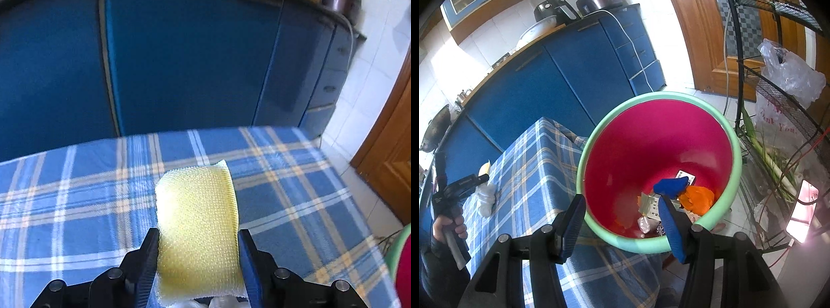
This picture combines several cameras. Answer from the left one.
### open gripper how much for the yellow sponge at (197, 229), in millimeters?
approximately 45 millimeters

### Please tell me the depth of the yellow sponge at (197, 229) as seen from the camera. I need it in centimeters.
approximately 11.1 centimeters

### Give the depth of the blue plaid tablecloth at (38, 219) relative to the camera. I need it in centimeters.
approximately 15.5 centimeters

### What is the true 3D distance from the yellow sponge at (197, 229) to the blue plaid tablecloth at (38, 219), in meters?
approximately 0.165 meters

